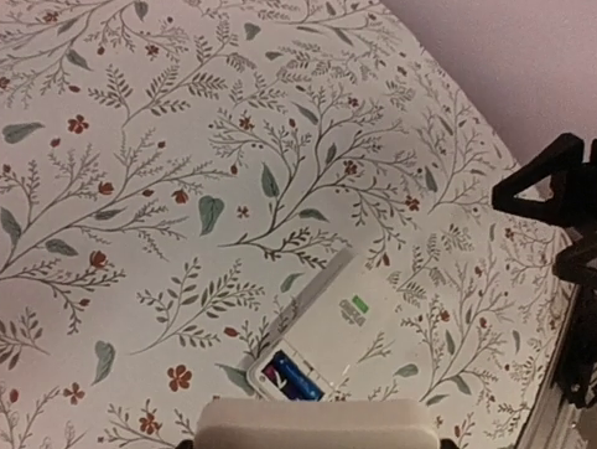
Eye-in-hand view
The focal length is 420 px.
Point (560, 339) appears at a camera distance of 449 mm.
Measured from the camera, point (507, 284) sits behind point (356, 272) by 112 mm.
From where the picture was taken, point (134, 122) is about 311 mm away.
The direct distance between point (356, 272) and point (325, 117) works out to 166 mm.
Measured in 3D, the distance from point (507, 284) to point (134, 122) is 415 mm.
